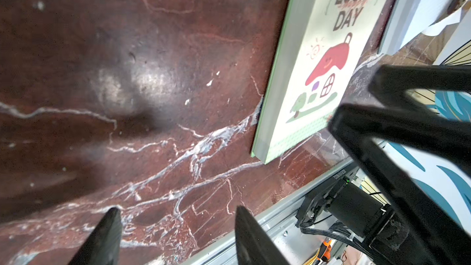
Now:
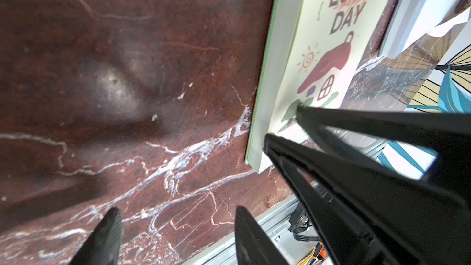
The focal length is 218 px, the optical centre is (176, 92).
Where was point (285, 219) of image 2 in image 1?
[292, 214]
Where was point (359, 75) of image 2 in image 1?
[361, 71]
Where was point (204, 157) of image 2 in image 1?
[224, 143]
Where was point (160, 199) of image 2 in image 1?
[185, 181]
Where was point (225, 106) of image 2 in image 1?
[245, 94]
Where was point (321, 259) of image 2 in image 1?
[325, 261]
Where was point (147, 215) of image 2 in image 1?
[173, 197]
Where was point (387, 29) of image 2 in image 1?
[386, 27]
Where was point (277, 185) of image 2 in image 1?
[286, 178]
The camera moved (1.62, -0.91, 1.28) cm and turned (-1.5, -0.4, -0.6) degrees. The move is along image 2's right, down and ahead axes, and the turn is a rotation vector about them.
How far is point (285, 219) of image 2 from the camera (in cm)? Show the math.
Same point in image 1: (292, 214)
Lens distortion: small, but non-square pixels can throw off triangulation
Depth by eye: about 32.5 cm
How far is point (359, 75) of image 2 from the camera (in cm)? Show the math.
Same point in image 1: (361, 71)
Lens distortion: small
With the camera's turn undone = (361, 71) rotated by (1.5, 0.4, 0.6) degrees = (364, 67)
Parallax in y = 67 - 75 = -8 px, too small to triangulate
Depth by eye: about 21.9 cm
